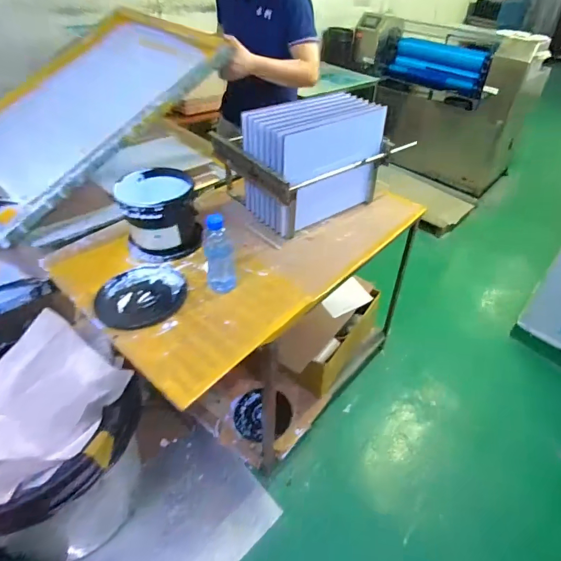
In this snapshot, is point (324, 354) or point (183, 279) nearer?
point (183, 279)

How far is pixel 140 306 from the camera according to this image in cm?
98.1

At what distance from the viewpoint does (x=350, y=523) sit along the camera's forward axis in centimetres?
146.5

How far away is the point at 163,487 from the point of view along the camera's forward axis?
1.522 m

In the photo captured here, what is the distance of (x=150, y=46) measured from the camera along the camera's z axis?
156.8 cm

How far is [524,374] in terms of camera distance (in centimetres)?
192.2

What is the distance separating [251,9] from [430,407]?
185.0cm

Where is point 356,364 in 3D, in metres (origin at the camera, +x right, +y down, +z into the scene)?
(0.329, 0.345, 1.610)

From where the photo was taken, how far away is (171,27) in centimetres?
156.7

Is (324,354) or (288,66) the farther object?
(324,354)

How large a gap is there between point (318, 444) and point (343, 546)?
1.123 ft

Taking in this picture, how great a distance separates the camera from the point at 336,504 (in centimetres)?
148.6

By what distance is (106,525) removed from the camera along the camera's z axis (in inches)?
52.25

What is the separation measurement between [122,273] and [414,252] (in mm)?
2263

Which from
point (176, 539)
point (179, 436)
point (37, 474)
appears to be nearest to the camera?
point (37, 474)

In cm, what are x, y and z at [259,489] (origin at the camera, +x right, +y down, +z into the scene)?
(-6.3, 72.1, 140.8)

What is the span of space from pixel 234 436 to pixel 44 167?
1254 mm

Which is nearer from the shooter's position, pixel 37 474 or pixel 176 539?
pixel 37 474

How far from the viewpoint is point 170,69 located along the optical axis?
1.619 meters

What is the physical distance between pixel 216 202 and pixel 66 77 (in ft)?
2.866

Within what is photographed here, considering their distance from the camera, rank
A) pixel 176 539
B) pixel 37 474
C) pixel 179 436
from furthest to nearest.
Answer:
1. pixel 179 436
2. pixel 176 539
3. pixel 37 474

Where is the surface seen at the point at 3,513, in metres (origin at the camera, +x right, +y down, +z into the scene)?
(-0.584, 0.491, 0.930)

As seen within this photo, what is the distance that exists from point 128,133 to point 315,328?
97.2 cm
